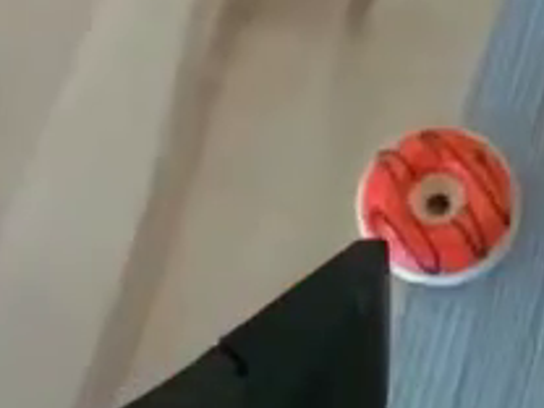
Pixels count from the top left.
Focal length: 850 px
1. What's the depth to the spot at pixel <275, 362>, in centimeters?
7.6
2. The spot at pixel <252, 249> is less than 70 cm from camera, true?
Yes.
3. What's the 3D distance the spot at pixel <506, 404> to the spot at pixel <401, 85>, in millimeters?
135
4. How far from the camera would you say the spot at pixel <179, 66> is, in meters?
0.370
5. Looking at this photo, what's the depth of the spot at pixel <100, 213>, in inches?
13.8
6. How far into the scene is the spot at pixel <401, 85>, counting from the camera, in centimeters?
34.9
